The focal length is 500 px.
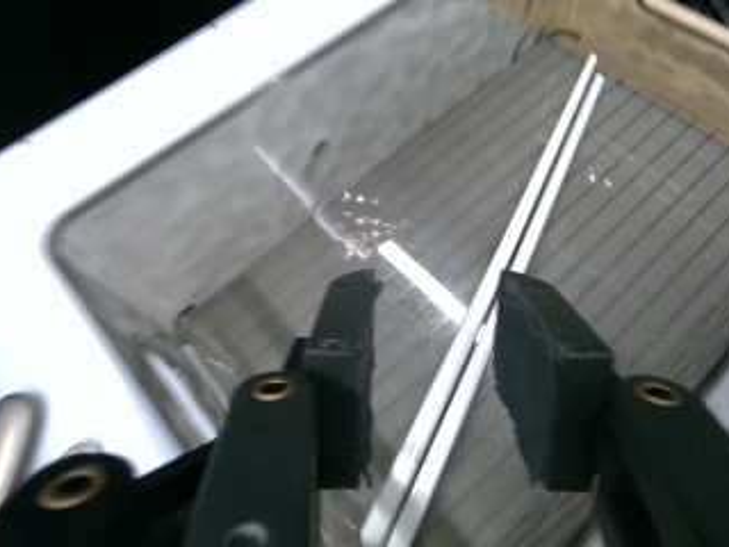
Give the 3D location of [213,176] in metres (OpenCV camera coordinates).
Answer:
(-0.053, -0.034, 0.178)

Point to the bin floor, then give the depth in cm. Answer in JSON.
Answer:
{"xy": [383, 229], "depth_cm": 22.3}

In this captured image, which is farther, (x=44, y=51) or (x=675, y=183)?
(x=44, y=51)

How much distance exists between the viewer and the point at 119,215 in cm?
16.1

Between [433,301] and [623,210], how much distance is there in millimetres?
94

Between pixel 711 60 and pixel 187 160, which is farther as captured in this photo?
pixel 711 60

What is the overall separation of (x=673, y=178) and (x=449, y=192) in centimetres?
10.0

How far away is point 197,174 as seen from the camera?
17.2 centimetres

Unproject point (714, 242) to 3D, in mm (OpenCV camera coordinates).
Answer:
(147, -13, 200)

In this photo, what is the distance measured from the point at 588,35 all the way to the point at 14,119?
325 mm

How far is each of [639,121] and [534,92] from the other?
0.171 feet

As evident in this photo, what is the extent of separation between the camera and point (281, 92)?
0.574ft

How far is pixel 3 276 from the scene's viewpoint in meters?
0.241

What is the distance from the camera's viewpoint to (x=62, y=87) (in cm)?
30.2

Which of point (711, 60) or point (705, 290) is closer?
point (705, 290)

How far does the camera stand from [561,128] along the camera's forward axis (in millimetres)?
235

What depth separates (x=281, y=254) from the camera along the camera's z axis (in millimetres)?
225

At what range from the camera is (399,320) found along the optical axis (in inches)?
8.01
